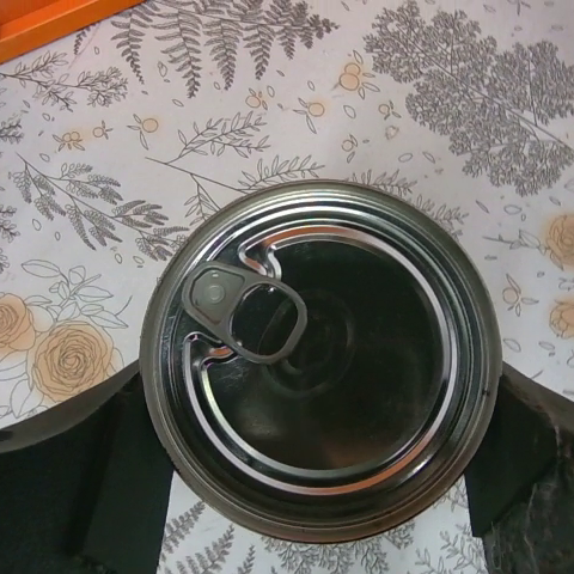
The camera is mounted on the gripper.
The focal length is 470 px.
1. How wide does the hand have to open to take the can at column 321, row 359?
The span of the can at column 321, row 359 from edge to edge is 0.083 m.
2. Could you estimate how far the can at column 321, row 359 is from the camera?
In this image, the depth of the can at column 321, row 359 is roughly 0.114 m.
